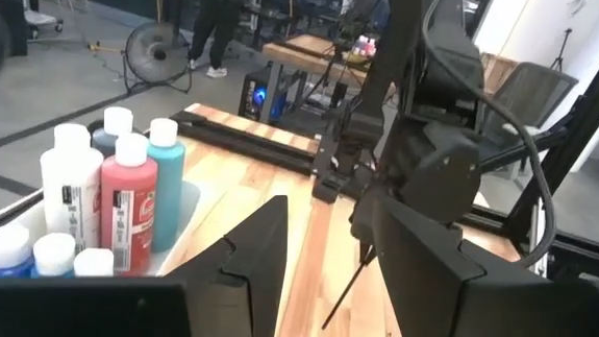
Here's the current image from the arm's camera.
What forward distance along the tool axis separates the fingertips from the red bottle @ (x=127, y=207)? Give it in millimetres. 188 millimetres.
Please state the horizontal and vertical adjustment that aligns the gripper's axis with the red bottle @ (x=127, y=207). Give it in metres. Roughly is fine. 0.18 metres left / 0.10 metres down.
